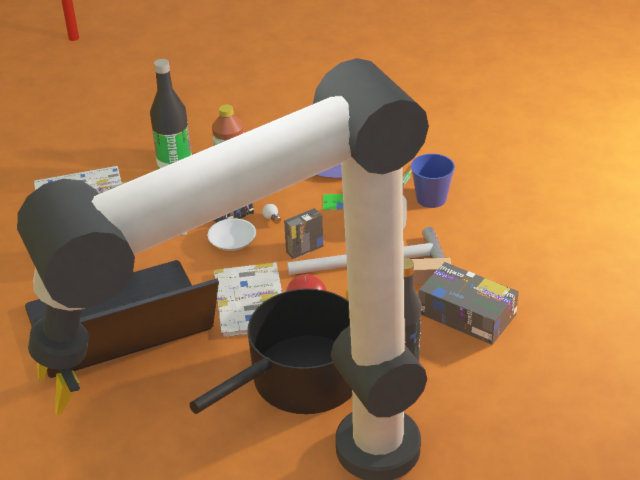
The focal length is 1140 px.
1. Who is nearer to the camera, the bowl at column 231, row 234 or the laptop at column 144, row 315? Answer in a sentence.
Comparing the bowl at column 231, row 234 and the laptop at column 144, row 315, the smaller distance from the camera belongs to the laptop.
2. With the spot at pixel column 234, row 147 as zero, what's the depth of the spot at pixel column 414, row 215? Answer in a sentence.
The front-to-back separation from the spot at pixel column 234, row 147 back to the spot at pixel column 414, row 215 is 1.00 m.
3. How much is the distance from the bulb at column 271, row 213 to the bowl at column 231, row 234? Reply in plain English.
Straight-line distance, the bulb at column 271, row 213 to the bowl at column 231, row 234: 0.09 m.
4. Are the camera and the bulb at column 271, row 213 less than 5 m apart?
Yep.
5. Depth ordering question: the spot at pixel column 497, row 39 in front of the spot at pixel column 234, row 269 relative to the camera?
Nope.
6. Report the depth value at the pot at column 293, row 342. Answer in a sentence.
In this image, the depth of the pot at column 293, row 342 is roughly 2.09 m.
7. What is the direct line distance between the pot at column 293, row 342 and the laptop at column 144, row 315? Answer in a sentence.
A string stretched from the pot at column 293, row 342 to the laptop at column 144, row 315 would measure 0.29 m.
